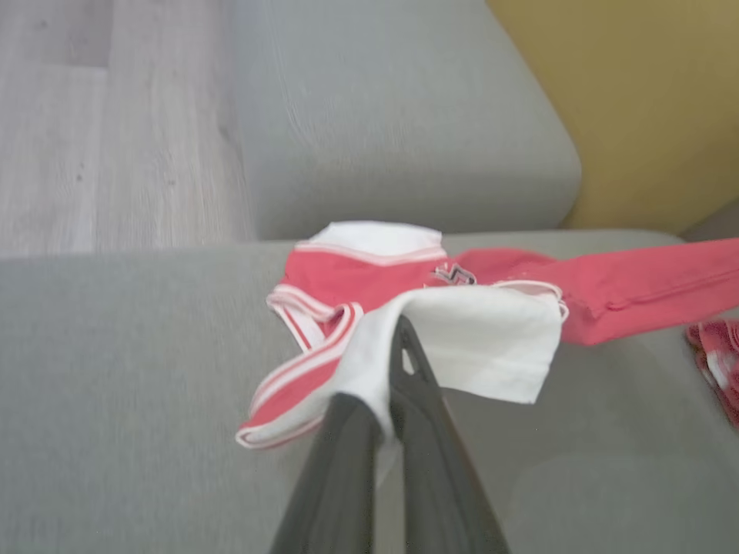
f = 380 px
### Length of the straight line joining the spot at pixel (689, 201) and the spot at pixel (568, 184) in centimetres? Just the number.
22.6

### Length of the straight line joining the spot at pixel (497, 444) and the spot at pixel (74, 170) in centimetres? Just the number.
88.6

### Length of the straight line joining the spot at pixel (71, 173) and the spot at pixel (182, 381) in centimetres? Just the number.
70.4

### Estimate depth: the spot at pixel (568, 184). Use centimetres. Just the number.
66.0

### Along the viewing direction, how far away is the spot at pixel (689, 201) in centimetres? Just the number.
64.7

### Of the two, the spot at pixel (30, 123) and the spot at pixel (497, 444), which is closest to the camera?
spot at pixel (497, 444)

